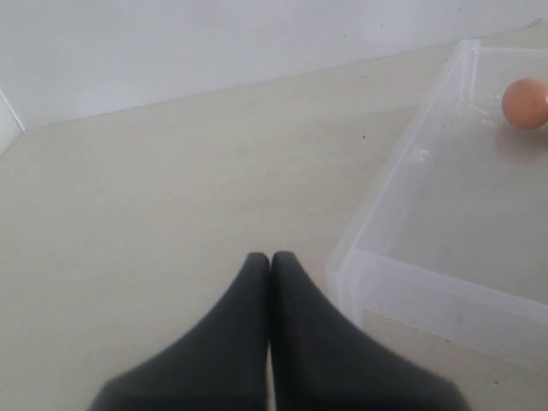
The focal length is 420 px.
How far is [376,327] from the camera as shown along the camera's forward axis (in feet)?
0.90

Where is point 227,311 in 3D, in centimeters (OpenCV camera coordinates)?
(-0.9, 2.4, 8.3)

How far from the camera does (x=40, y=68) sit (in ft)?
2.04

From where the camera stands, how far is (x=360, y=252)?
28.1 cm

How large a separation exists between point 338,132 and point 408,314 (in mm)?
249

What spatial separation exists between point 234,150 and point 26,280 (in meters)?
0.25

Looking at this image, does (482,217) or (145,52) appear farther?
(145,52)

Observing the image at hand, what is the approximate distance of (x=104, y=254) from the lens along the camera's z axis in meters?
0.39

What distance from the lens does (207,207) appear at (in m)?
0.42

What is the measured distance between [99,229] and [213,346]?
1.297 ft

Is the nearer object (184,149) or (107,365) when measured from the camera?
(107,365)

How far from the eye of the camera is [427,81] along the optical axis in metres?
0.53

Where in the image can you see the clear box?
[402, 256]

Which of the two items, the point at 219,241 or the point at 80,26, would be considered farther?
the point at 80,26

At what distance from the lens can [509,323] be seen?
0.25 meters

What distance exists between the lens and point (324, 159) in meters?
0.44

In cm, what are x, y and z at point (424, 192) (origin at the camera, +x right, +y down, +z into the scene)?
(13.3, 0.4, 36.9)

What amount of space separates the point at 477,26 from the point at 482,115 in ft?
0.77
